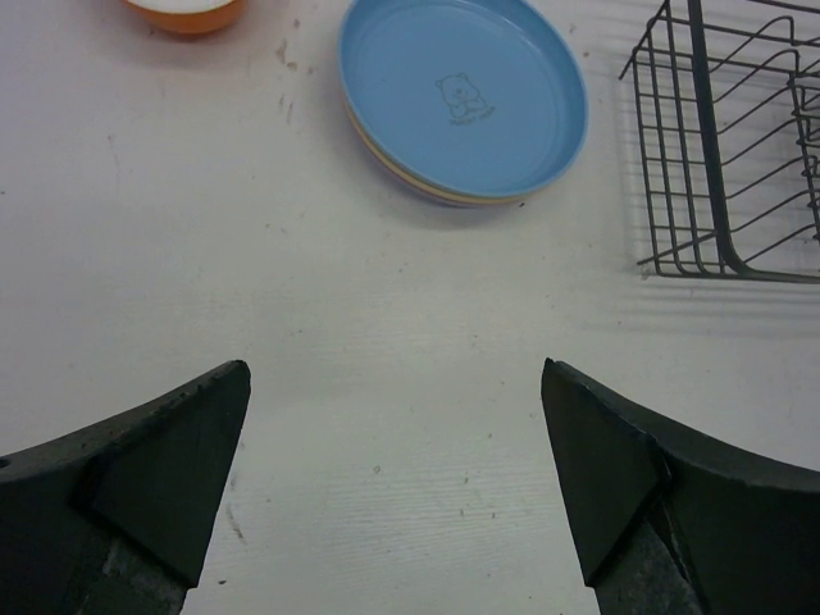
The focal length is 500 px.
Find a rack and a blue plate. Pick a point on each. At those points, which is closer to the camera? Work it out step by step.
Rack: pixel (727, 82), depth ≈ 47.6 cm
Blue plate: pixel (465, 89), depth ≈ 39.1 cm
Depths: 39.1 < 47.6
Answer: blue plate
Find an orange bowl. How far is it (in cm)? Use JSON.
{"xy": [181, 22], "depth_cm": 33.5}
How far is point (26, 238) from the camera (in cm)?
32.4
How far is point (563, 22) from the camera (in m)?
0.449
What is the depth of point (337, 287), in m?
0.362
